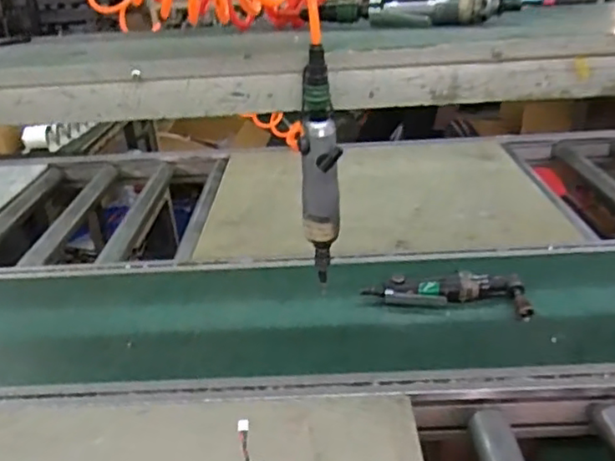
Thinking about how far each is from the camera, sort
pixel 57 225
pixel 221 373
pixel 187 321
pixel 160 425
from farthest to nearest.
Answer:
pixel 57 225 > pixel 187 321 > pixel 221 373 > pixel 160 425

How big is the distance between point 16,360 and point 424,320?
1.968 ft

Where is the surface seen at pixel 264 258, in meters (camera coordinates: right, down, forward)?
(-0.077, 0.050, 1.105)

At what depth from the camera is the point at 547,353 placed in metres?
0.807

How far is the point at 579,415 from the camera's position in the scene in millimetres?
768

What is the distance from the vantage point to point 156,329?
90.9 cm

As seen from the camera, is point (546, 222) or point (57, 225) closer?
point (546, 222)

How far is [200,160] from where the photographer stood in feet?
5.636

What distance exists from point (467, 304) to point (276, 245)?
40.9cm

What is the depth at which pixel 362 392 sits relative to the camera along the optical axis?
2.488 ft

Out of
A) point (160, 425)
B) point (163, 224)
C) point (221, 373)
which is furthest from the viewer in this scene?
point (163, 224)

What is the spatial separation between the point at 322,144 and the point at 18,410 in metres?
0.497

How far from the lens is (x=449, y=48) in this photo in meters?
0.624

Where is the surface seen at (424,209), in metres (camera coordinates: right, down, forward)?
(0.239, -0.043, 1.260)

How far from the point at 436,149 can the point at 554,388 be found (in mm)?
990

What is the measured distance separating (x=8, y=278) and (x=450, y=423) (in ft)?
2.624

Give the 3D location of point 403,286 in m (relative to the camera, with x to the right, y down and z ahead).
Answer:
(0.143, 0.083, 0.926)

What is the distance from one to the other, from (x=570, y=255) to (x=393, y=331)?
37.2 centimetres

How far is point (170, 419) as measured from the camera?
0.734 m

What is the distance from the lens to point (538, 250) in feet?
3.501

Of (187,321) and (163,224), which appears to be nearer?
(187,321)

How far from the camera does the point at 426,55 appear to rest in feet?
2.053

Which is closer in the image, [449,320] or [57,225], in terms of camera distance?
[449,320]
